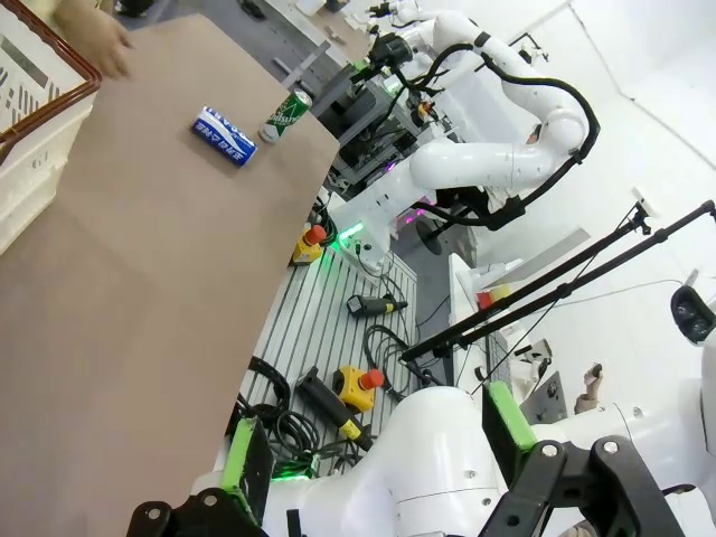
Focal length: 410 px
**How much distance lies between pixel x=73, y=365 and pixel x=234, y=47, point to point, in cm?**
around 102.5 centimeters

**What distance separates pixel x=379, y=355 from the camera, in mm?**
around 929 millimeters

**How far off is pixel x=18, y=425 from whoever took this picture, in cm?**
around 28.7 centimeters

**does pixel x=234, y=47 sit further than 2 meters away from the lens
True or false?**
false

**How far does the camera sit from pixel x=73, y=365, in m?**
around 0.372 meters

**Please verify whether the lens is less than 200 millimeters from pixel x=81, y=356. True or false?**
false

